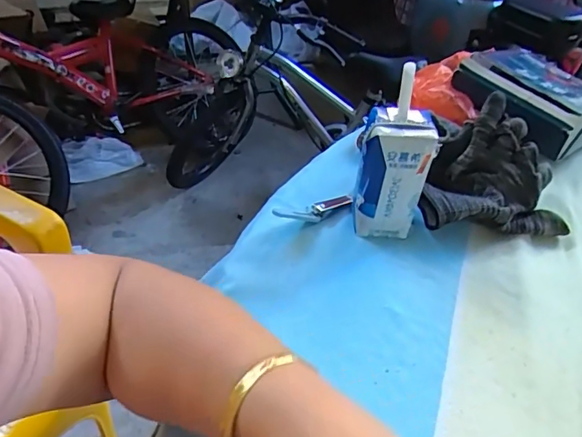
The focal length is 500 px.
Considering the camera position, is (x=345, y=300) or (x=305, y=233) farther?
(x=305, y=233)

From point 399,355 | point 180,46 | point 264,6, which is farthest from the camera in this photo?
point 180,46

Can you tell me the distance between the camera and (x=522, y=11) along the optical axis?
5.679ft

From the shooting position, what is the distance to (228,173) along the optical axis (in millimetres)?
1933

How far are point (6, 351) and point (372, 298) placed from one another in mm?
244

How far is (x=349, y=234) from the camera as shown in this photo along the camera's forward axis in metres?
0.428

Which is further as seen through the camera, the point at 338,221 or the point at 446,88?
the point at 446,88

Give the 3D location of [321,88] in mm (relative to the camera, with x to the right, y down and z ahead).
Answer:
(95, -404, 1557)

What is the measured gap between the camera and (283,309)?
0.364 metres

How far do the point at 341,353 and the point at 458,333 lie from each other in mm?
87

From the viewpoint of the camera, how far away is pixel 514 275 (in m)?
0.407

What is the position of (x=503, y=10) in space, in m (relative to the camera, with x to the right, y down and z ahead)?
(0.768, -0.752, 1.814)

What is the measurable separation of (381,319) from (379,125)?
142 mm

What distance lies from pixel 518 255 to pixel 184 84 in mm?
1658

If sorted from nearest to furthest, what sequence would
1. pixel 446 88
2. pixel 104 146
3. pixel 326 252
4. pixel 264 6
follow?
pixel 326 252 < pixel 446 88 < pixel 264 6 < pixel 104 146

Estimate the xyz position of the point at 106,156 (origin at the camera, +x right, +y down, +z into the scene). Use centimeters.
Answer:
(-69.6, -23.5, 189.0)

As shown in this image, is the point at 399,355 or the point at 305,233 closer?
the point at 399,355

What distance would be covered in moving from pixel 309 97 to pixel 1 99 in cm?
92.3

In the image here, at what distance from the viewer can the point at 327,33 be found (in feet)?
3.985

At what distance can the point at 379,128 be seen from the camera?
36.8 centimetres

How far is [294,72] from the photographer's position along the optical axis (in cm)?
149.6

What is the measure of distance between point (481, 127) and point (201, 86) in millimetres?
1583

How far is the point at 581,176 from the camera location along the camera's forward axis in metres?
0.536
